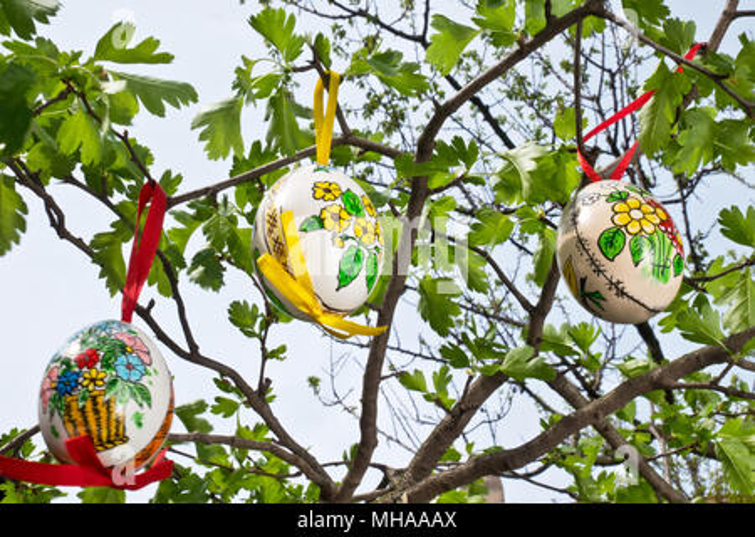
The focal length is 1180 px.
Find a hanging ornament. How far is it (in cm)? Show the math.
Pixel: (618, 242)
Opposite edges: (614, 114), (624, 323)
Apparent size = sqrt((624 - 614)^2 + (323 - 114)^2) = 209 px
True size ≈ 7.8 cm
Depth = focal length * true size / apparent size = 1180 * 7.8 / 209 = 44.0 cm
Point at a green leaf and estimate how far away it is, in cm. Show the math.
Pixel: (660, 108)
Opposite edges: (648, 155), (670, 71)
Apparent size = sqrt((670 - 648)^2 + (155 - 71)^2) = 87 px
True size ≈ 3.3 cm
Depth = focal length * true size / apparent size = 1180 * 3.3 / 87 = 44.8 cm
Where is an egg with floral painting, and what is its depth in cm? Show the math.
Pixel: (321, 237)
Opposite edges: (294, 170), (349, 312)
Apparent size = sqrt((349 - 294)^2 + (312 - 170)^2) = 152 px
True size ≈ 5.3 cm
Depth = focal length * true size / apparent size = 1180 * 5.3 / 152 = 41.1 cm
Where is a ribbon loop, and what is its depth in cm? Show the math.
Pixel: (143, 245)
Opposite edges: (126, 321), (156, 183)
Apparent size = sqrt((156 - 126)^2 + (321 - 183)^2) = 141 px
True size ≈ 5.0 cm
Depth = focal length * true size / apparent size = 1180 * 5.0 / 141 = 41.8 cm
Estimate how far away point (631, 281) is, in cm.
43.6
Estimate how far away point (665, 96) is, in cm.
44.9
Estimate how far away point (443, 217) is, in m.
0.504
